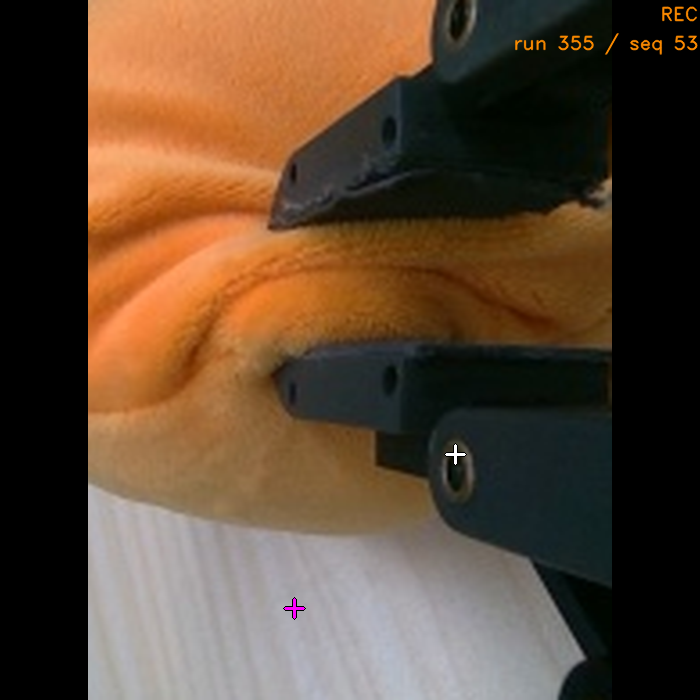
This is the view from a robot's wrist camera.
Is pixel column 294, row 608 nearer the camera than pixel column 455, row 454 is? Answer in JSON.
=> {"value": false}
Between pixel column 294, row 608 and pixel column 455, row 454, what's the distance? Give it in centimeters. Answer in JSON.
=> {"value_cm": 12.6}
